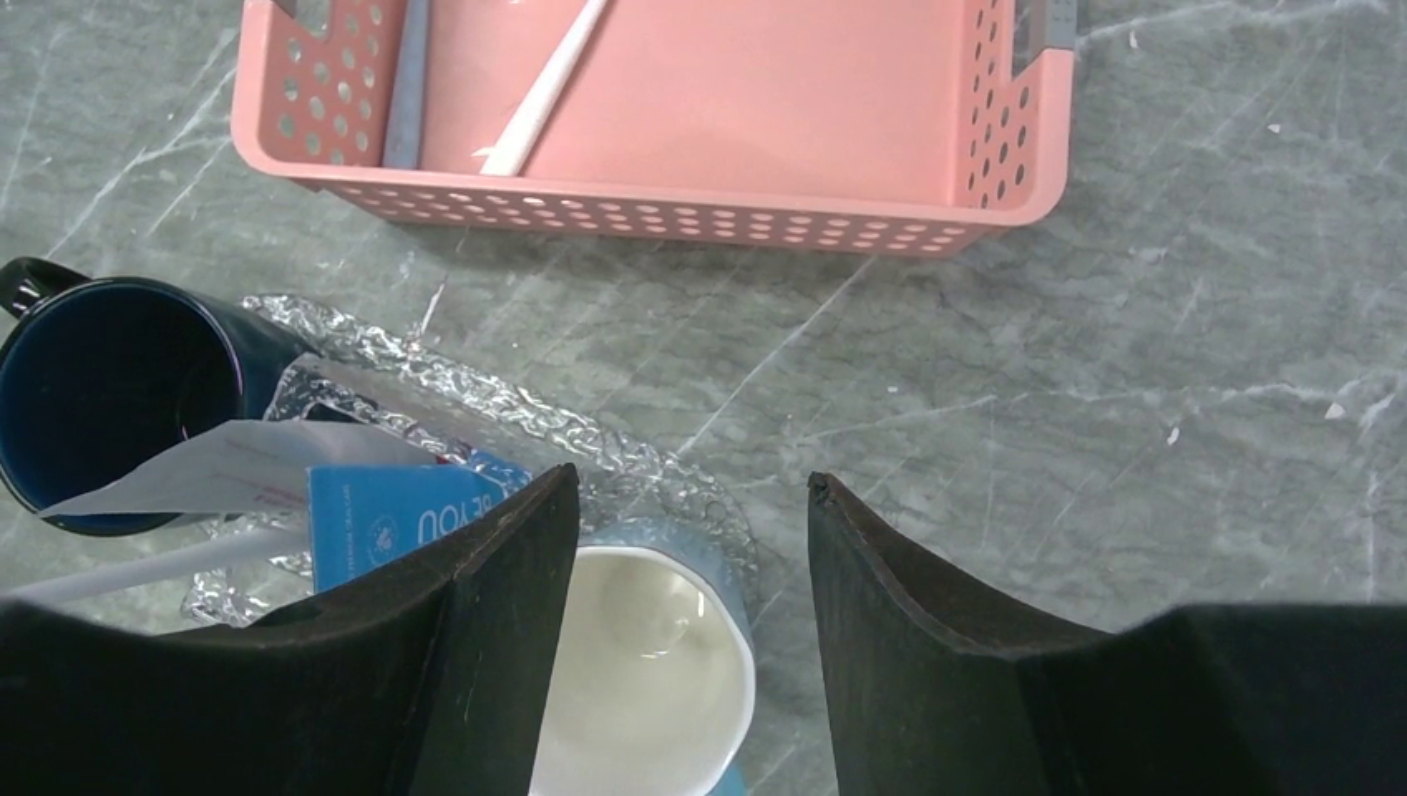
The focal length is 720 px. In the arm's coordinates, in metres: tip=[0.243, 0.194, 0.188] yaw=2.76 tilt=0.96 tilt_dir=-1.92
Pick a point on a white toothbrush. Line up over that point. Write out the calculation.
White toothbrush: at (515, 145)
Where the gripper would land: (724, 472)
Gap right in the image ≈ -0.097 m
Gap up in the image ≈ 0.150 m
Image right, in the arm's axes = (cos(yaw), sin(yaw)) = (cos(2.76), sin(2.76)) = (-0.928, 0.372)
Image up, in the arm's axes = (-sin(yaw), cos(yaw)) = (-0.372, -0.928)
Move = gap right × image right + gap up × image up = -0.097 × (-0.928, 0.372) + 0.150 × (-0.372, -0.928) = (0.034, -0.175) m
Target = tip + move = (0.243, 0.194) + (0.034, -0.175) = (0.277, 0.019) m
Length of the move = √(0.034² + (-0.175)²) = 0.178 m
Lined up already (within 0.02 m)? 0.178 ≥ 0.02, so no
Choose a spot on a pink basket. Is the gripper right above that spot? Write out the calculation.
Pink basket: at (837, 125)
Where the gripper would land: (724, 472)
Gap right in the image ≈ 0.052 m
Gap up in the image ≈ 0.161 m
Image right, in the arm's axes = (cos(yaw), sin(yaw)) = (cos(2.76), sin(2.76)) = (-0.928, 0.372)
Image up, in the arm's axes = (-sin(yaw), cos(yaw)) = (-0.372, -0.928)
Move = gap right × image right + gap up × image up = 0.052 × (-0.928, 0.372) + 0.161 × (-0.372, -0.928) = (-0.108, -0.130) m
Target = tip + move = (0.243, 0.194) + (-0.108, -0.130) = (0.135, 0.064) m
Length of the move = √((-0.108)² + (-0.130)²) = 0.169 m
Lined up (within 0.02 m)? 0.169 ≥ 0.02, so no
